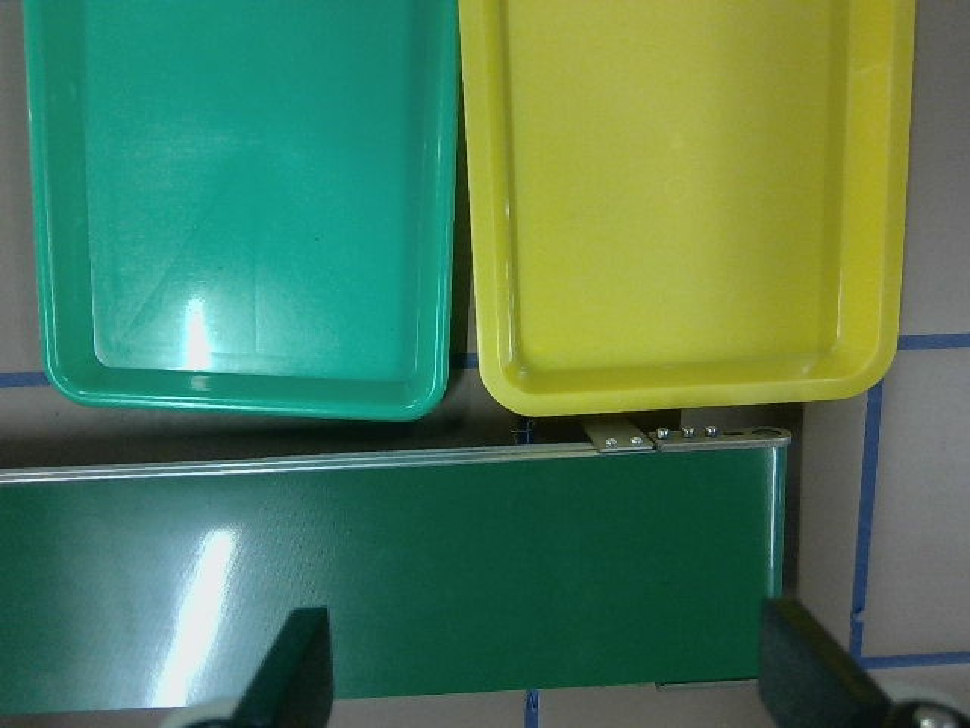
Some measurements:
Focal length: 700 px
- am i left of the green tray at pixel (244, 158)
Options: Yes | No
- No
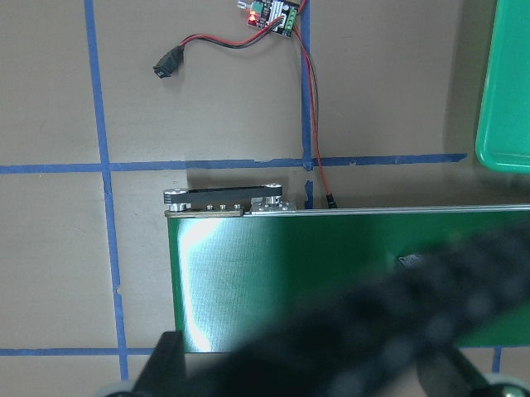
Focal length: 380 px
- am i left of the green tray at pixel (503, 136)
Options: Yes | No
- Yes
